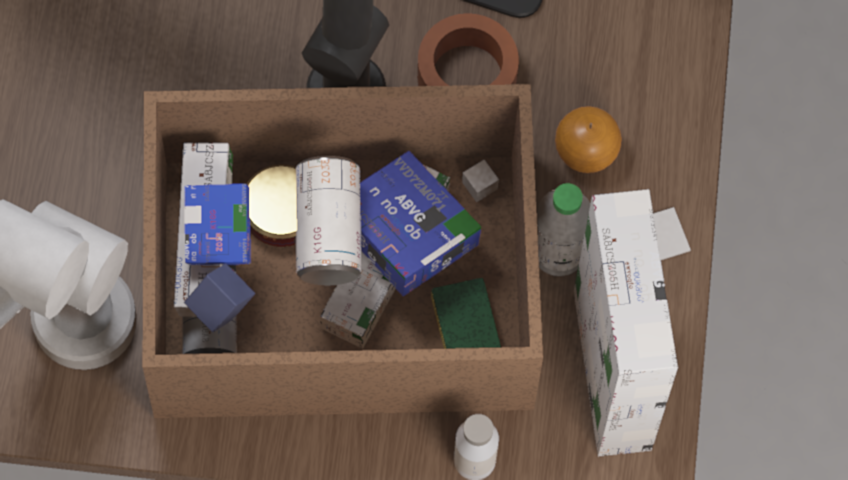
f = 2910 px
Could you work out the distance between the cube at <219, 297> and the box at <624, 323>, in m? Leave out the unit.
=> 0.42
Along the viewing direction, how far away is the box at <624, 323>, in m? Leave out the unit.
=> 2.82
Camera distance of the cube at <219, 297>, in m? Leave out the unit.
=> 2.96
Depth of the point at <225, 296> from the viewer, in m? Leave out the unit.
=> 2.95
